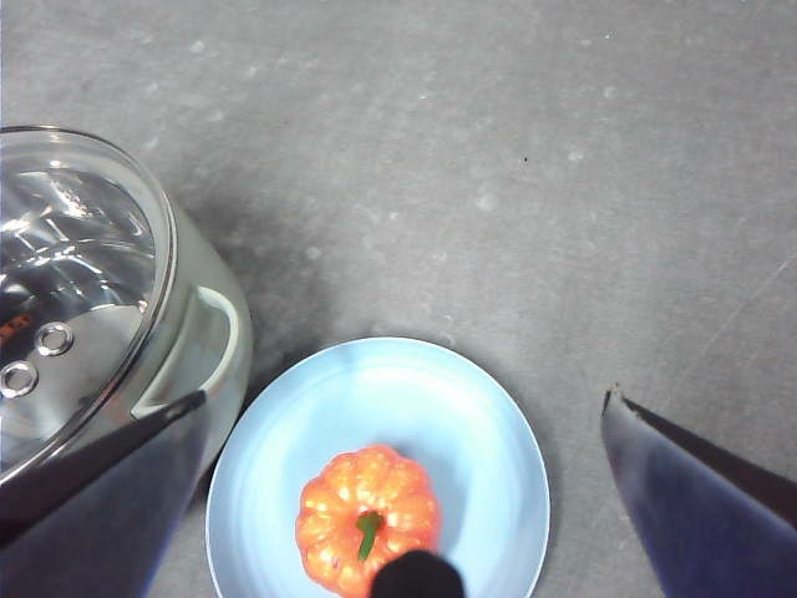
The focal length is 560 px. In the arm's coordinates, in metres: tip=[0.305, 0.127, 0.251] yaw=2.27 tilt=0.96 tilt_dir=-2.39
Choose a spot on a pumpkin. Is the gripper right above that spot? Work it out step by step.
Pumpkin: at (367, 516)
Spot straight below the gripper: (429, 550)
Error right in the picture ≈ -0.031 m
Error up in the picture ≈ 0.014 m
Picture right, in the arm's axes = (cos(yaw), sin(yaw)) = (cos(2.27), sin(2.27)) = (-0.644, 0.765)
Picture up, in the arm's axes = (-sin(yaw), cos(yaw)) = (-0.765, -0.644)
Move = error right × picture right + error up × picture up = -0.031 × (-0.644, 0.765) + 0.014 × (-0.765, -0.644) = (0.009, -0.033) m
Goal = tip + move = (0.305, 0.127) + (0.009, -0.033) = (0.314, 0.094) m
Distance to move = √(0.009² + (-0.033)²) = 0.034 m
Lined up (within 0.02 m)? 0.034 ≥ 0.02, so no
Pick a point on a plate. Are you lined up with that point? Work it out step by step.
Plate: at (461, 410)
Spot straight below the gripper: (429, 550)
Error right in the picture ≈ 0.021 m
Error up in the picture ≈ 0.089 m
Picture right, in the arm's axes = (cos(yaw), sin(yaw)) = (cos(2.27), sin(2.27)) = (-0.644, 0.765)
Picture up, in the arm's axes = (-sin(yaw), cos(yaw)) = (-0.765, -0.644)
Move = error right × picture right + error up × picture up = 0.021 × (-0.644, 0.765) + 0.089 × (-0.765, -0.644) = (-0.082, -0.041) m
Goal = tip + move = (0.305, 0.127) + (-0.082, -0.041) = (0.223, 0.086) m
Distance to move = √((-0.082)² + (-0.041)²) = 0.092 m
Lined up (within 0.02 m)? 0.092 ≥ 0.02, so no
